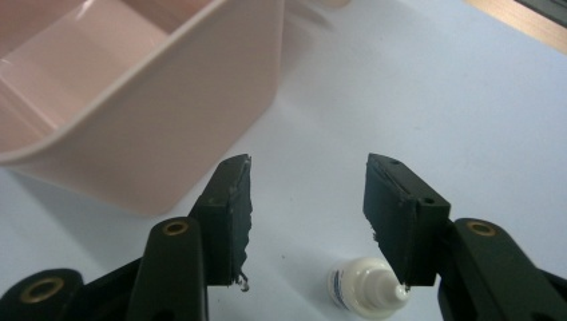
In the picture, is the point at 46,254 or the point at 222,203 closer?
the point at 222,203

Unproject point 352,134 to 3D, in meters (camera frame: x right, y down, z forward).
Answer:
(0.056, -0.021, 0.234)

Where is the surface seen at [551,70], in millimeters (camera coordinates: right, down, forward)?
(245, -82, 263)

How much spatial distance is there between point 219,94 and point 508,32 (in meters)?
0.291

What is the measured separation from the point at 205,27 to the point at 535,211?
0.259m

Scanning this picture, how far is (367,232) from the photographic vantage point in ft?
0.679

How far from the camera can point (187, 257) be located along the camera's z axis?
0.058 meters

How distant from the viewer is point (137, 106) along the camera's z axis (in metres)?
0.118

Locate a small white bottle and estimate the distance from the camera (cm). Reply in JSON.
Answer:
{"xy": [364, 292], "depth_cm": 13.7}

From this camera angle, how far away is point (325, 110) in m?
0.240

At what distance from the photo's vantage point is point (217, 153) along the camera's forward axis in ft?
0.692

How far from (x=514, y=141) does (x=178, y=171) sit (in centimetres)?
26.2

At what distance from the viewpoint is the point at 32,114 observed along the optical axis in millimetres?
229

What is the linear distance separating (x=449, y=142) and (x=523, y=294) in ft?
0.692

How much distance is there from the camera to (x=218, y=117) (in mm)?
178

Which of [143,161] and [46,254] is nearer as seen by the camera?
[143,161]

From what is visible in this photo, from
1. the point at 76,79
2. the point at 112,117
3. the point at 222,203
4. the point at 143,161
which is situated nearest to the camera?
the point at 222,203

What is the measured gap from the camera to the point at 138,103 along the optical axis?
11.8 centimetres
